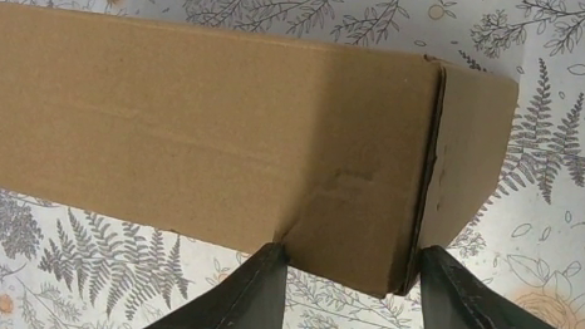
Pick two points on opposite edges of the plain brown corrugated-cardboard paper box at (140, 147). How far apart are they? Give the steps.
Physical span ≈ 5.8 cm
Edges: (122, 217), (172, 25)
Apparent span = √((172 - 122)² + (217 - 25)²) = 198 px
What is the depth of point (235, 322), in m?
0.089
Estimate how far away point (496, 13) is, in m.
0.293
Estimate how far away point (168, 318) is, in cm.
9.1
